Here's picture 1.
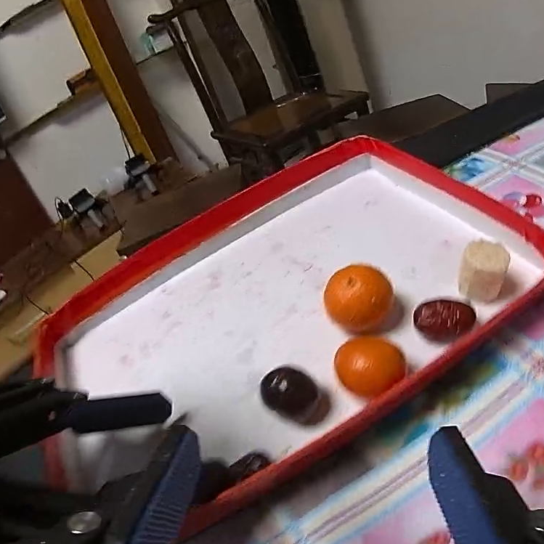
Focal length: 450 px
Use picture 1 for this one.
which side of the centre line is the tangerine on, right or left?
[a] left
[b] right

[b] right

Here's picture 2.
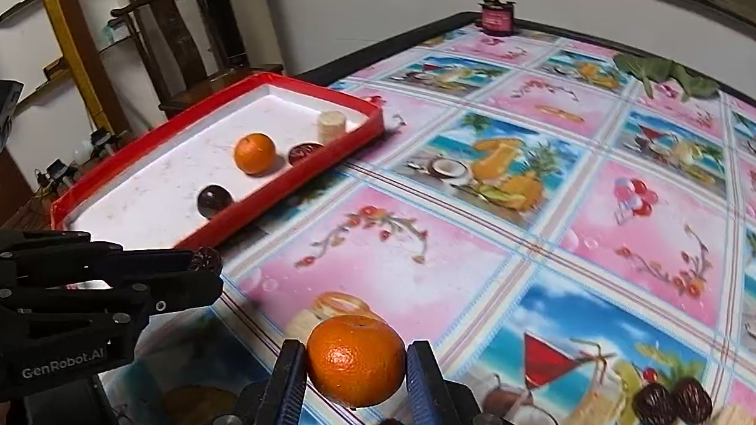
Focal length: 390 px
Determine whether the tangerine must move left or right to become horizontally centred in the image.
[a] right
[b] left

[a] right

